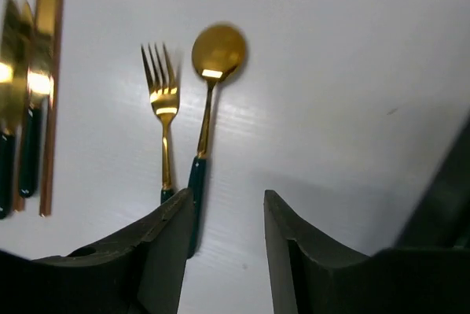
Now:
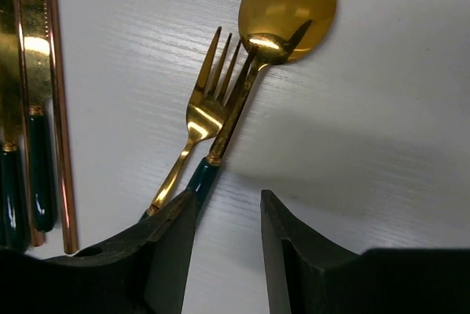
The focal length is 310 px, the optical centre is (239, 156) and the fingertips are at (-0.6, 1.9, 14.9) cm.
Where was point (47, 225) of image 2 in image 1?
[28, 191]
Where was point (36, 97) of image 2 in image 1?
[36, 96]
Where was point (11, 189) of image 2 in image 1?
[4, 164]
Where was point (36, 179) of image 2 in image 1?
[26, 156]
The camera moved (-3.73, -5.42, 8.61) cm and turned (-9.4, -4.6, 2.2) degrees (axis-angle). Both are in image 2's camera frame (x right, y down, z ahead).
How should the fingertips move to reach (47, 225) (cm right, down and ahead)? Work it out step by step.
In image 1: (28, 191)
Lens distortion: small
Corrected for the turn = (28, 191) rotated by (9.4, 4.6, -2.2) degrees = (64, 147)
Shift in y = 147 − 225 = -78 px
Pixels from centre = 147 − 156 = -9 px
Depth = (focal length × move down − pixels from centre × move ahead) / shift = (310 × (-5.42) − (-9) × 8.61) / (-78) = (-1680.2 − (-77.49)) / (-78) = -1602.71 / (-78) = 20.5 cm
Right of the camera ≈ -12.9 cm
Down from the camera ≈ 4.6 cm
Offset = (right, down, depth) − fingertips = (-12.9, 4.6, 20.5) − (-0.6, 1.9, 14.9) = (-12.3, 2.7, 5.6) cm
If I closed now, would that point be between the fingertips? no
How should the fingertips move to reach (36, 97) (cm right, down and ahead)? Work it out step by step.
In image 1: (36, 96)
Lens distortion: small
Corrected for the turn = (36, 96) rotated by (9.4, 4.6, -2.2) degrees = (59, 53)
Shift in y = 53 − 97 = -44 px
Pixels from centre = 53 − 156 = -103 px
Depth = (focal length × move down − pixels from centre × move ahead) / shift = (310 × (-5.42) − (-103) × 8.61) / (-44) = (-1680.2 − (-886.83)) / (-44) = -793.37 / (-44) = 18.0 cm
Right of the camera ≈ -12.0 cm
Down from the camera ≈ -3.5 cm
Offset = (right, down, depth) − fingertips = (-12.0, -3.5, 18.0) − (-0.6, 1.9, 14.9) = (-11.4, -5.4, 3.1) cm
If I closed now, would that point be between the fingertips? no
